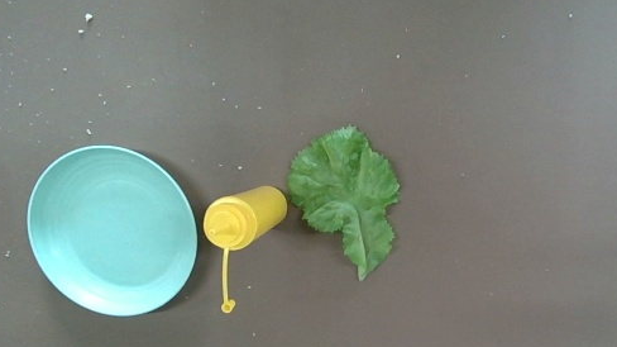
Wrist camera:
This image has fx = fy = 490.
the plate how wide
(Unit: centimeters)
~19.5 cm
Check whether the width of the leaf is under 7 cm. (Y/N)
N
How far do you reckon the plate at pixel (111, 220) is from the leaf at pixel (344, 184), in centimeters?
~28.0 cm
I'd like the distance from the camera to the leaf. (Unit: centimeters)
~55.2 cm
